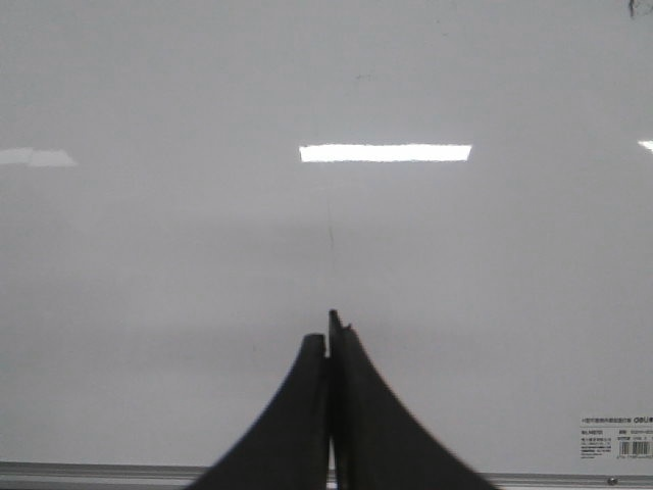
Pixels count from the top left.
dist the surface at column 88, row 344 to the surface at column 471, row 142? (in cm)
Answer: 27.3 cm
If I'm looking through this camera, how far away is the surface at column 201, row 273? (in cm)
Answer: 31.7 cm
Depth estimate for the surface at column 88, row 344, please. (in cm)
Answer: 32.7 cm
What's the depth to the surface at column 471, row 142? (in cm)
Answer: 30.3 cm
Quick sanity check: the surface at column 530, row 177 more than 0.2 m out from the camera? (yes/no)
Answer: Yes
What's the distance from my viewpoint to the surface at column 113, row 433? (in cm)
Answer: 33.7 cm
